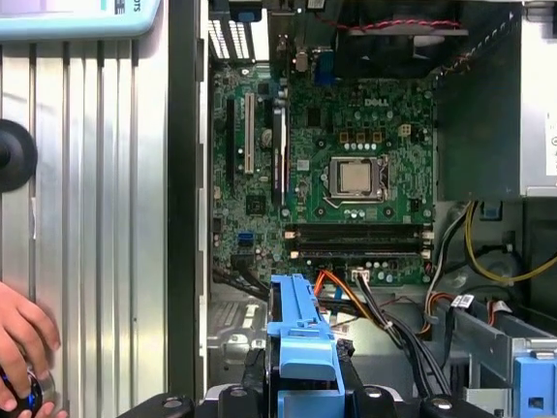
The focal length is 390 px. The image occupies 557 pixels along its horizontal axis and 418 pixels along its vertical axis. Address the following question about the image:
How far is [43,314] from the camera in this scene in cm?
42.7

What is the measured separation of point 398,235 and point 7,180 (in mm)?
448

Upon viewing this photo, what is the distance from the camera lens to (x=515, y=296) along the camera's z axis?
418 millimetres

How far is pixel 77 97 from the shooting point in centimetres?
44.1

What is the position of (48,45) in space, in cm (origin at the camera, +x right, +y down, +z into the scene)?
(-26.6, -19.0, 44.0)

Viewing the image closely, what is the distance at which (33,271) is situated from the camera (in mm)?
446

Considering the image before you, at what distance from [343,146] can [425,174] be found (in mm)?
96

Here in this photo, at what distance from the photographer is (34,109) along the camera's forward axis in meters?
0.443

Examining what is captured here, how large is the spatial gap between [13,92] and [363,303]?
0.460 metres

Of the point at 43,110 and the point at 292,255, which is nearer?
the point at 292,255

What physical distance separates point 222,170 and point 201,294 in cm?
18.4

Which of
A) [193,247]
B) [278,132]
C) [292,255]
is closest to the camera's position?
[193,247]

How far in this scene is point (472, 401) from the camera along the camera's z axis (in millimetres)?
278

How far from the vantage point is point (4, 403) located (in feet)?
1.248

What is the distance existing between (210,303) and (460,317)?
0.249 metres

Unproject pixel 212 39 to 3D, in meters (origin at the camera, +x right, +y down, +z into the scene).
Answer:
(-0.063, -0.161, 0.366)

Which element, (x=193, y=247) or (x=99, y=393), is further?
(x=99, y=393)

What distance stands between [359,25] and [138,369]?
0.422 metres

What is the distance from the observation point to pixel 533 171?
0.933ft

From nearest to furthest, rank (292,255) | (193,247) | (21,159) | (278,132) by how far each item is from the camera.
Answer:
(193,247)
(278,132)
(292,255)
(21,159)

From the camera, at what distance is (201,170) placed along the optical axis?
271mm

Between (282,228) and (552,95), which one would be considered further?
(282,228)

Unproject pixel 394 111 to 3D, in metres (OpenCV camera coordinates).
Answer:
(0.128, -0.108, 0.426)
